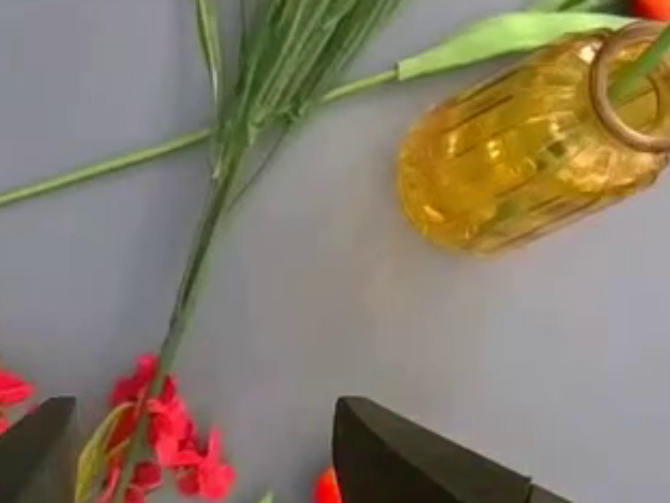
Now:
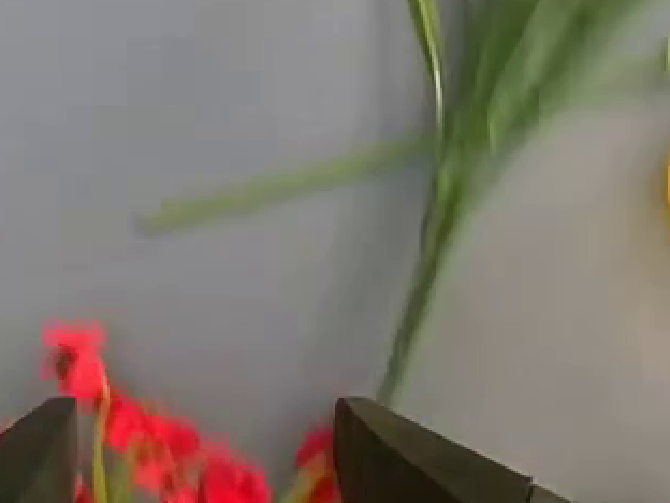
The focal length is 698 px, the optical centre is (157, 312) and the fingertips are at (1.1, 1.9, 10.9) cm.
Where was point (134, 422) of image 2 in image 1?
out of view
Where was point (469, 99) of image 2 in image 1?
[238, 103]
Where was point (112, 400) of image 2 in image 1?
out of view
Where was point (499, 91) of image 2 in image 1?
[261, 95]
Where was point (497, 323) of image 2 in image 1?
[260, 287]
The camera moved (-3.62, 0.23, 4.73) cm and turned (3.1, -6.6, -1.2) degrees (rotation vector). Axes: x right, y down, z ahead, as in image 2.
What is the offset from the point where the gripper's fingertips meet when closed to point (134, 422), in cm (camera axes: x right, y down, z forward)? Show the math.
Match in image 1: out of view, so can't triangulate
Depth ≈ 21.6 cm
Right of the camera = (x − centre x) × depth ÷ focal length = (134 − 157) × 21.6 ÷ 698 = -0.7 cm
Down from the camera = (y − centre y) × depth ÷ focal length = (422 − 312) × 21.6 ÷ 698 = 3.4 cm
From the fingertips = (right, down, depth) − fingertips = (-0.7, 3.4, 21.6) − (1.1, 1.9, 10.9) = (-1.8, 1.5, 10.7) cm
Between the fingers? no
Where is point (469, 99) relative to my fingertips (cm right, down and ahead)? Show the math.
Match in image 1: (238, 103)
Lens distortion: small
Without the rotation = (238, 103) rotated by (-3.1, 6.6, 1.2) degrees = (323, 142)
Parallax in x = 323 − 469 = -146 px
Pixels from centre = 323 − 157 = 166 px
Depth = (focal length × move right − pixels from centre × move ahead) ÷ parallax = (698 × (-3.62) − 166 × 4.73) ÷ (-146) = (-2526.76 − 785.18) ÷ (-146) = -3311.94 ÷ (-146) = 22.7 cm
Right of the camera = (x − centre x) × depth ÷ focal length = (469 − 157) × 22.7 ÷ 698 = 10.1 cm
Down from the camera = (y − centre y) × depth ÷ focal length = (99 − 312) × 22.7 ÷ 698 = -6.9 cm
From the fingertips = (right, down, depth) − fingertips = (10.1, -6.9, 22.7) − (1.1, 1.9, 10.9) = (9.0, -8.8, 11.8) cm
Between the fingers? no
